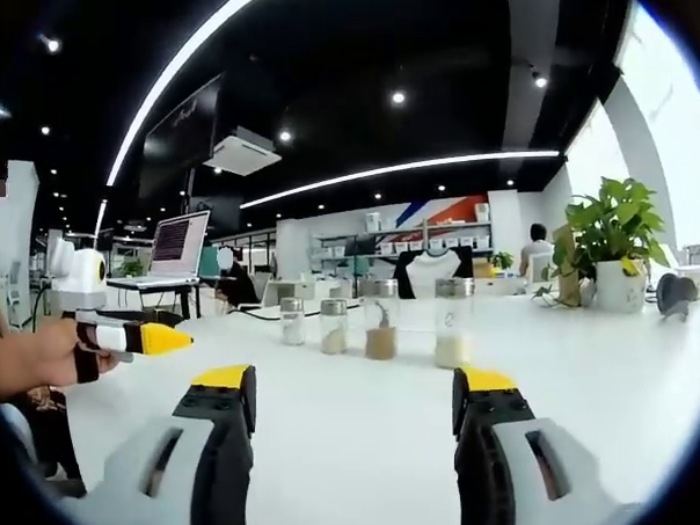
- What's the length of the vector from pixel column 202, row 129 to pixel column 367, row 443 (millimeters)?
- About 880 mm.
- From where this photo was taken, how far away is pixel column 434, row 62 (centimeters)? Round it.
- I'd estimate 178 cm.
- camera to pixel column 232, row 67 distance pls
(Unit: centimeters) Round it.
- Maybe 173 cm.
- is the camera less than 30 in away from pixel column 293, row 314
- Yes
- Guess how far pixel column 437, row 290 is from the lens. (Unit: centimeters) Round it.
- It's roughly 31 cm from the lens.
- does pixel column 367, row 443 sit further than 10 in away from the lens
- No
